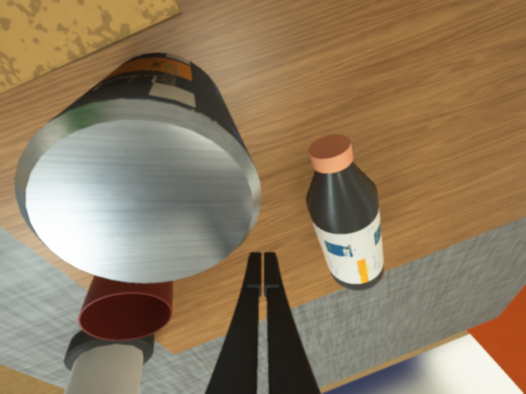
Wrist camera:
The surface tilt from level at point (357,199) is 29 degrees.
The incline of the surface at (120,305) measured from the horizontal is 87 degrees.
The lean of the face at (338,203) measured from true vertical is 53 degrees.
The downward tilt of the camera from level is 51 degrees.
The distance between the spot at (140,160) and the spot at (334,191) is 14.5 centimeters.
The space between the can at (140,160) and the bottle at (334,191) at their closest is 6.0 centimeters.
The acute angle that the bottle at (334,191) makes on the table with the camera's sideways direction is 69 degrees.
